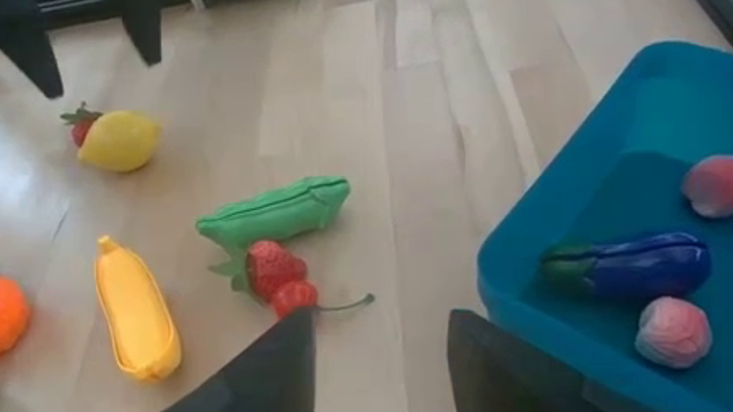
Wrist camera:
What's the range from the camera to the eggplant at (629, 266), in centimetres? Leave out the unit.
25
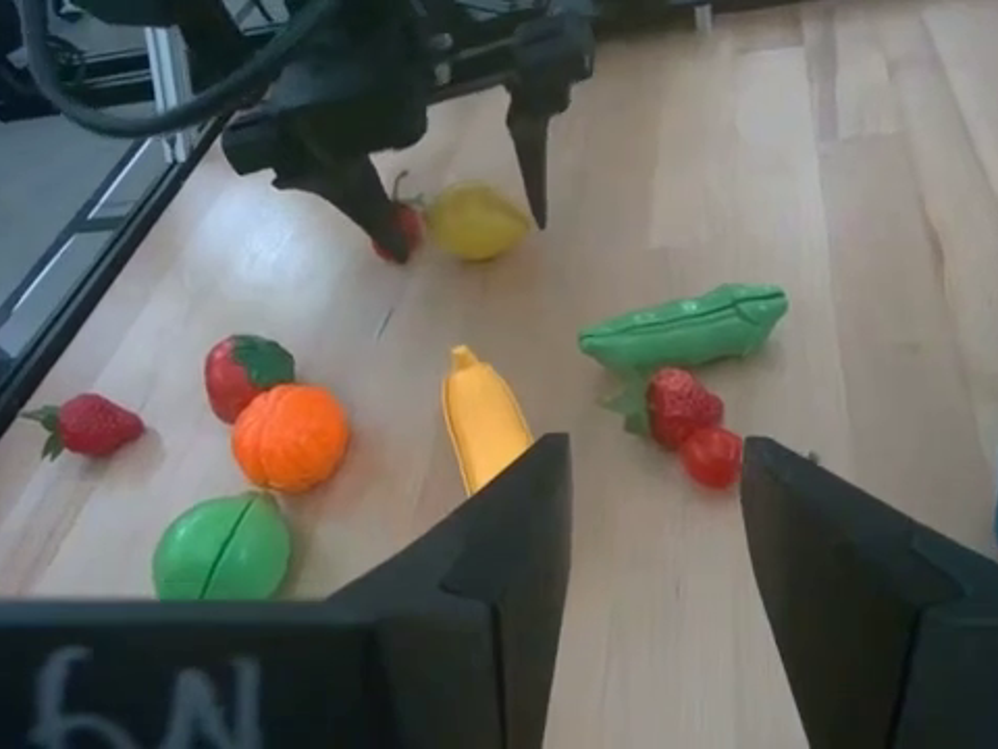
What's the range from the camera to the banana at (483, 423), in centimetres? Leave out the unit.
29
